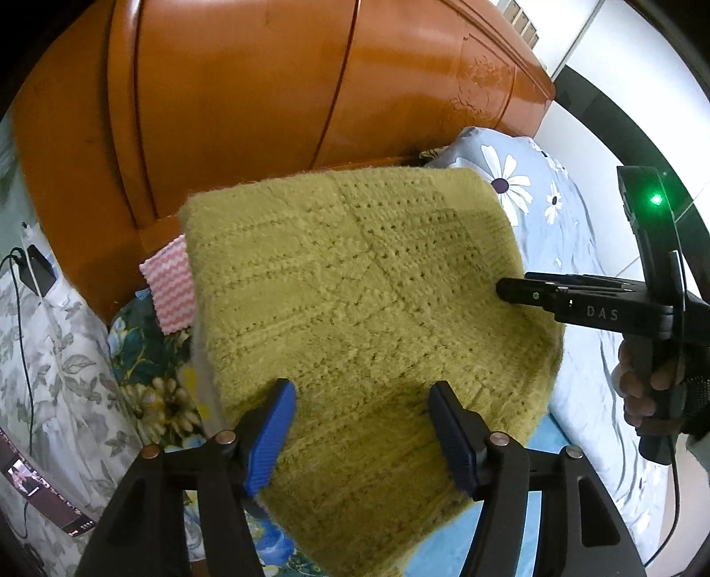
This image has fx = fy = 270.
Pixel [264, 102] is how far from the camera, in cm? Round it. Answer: It's roughly 26 cm from the lens.
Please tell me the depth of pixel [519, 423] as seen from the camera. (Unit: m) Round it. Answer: I'd say 0.11 m.
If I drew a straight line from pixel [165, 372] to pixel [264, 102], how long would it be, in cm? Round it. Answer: About 37 cm apart.
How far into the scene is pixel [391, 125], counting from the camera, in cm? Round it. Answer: The depth is 42 cm.
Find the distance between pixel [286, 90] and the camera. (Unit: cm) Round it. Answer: Looks like 26 cm.
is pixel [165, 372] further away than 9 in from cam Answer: Yes
